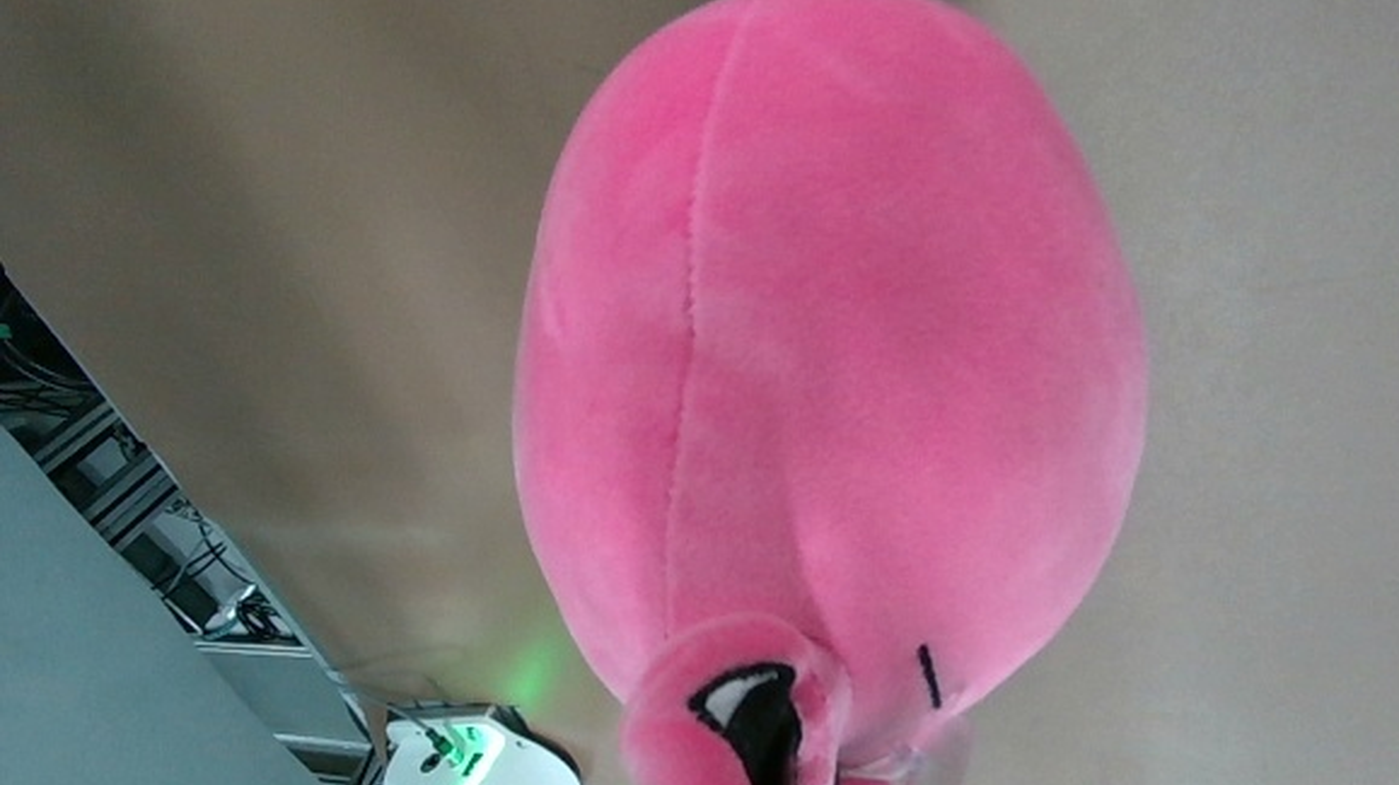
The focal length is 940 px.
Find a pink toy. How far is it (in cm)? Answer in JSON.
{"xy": [829, 378], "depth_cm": 17.7}
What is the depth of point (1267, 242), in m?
0.452
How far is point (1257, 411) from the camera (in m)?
0.517
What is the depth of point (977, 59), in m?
0.198
